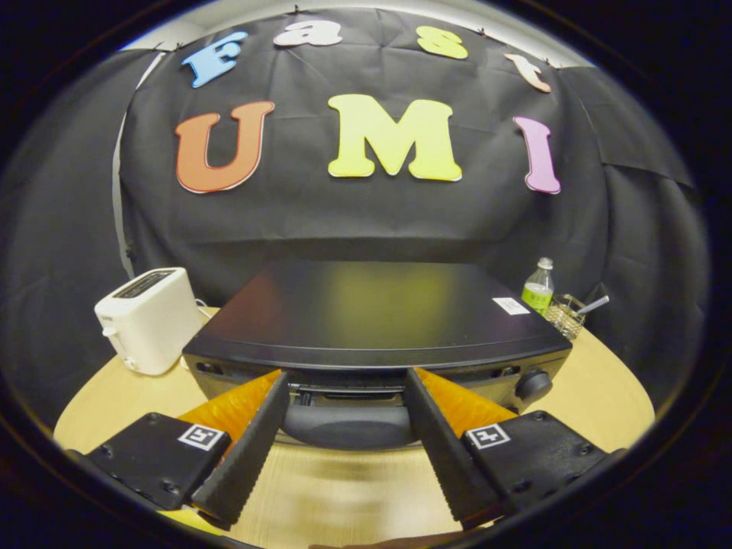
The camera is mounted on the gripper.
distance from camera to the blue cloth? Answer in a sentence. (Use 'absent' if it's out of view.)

absent

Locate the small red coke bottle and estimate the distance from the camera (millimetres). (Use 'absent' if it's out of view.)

absent

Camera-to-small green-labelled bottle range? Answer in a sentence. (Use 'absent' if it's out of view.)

The camera's distance to the small green-labelled bottle comes out to 365 mm.

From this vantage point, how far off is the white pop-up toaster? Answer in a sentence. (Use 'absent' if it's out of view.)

From the look of it, the white pop-up toaster is 269 mm from the camera.

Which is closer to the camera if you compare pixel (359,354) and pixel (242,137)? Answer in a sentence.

Of pixel (359,354) and pixel (242,137), the lower depth value goes to pixel (359,354).

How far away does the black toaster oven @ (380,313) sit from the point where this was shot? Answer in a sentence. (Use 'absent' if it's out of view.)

Relative to the camera, the black toaster oven @ (380,313) sits at a depth of 215 mm.

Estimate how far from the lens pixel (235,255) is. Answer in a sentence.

From the lens, pixel (235,255) is about 562 mm away.

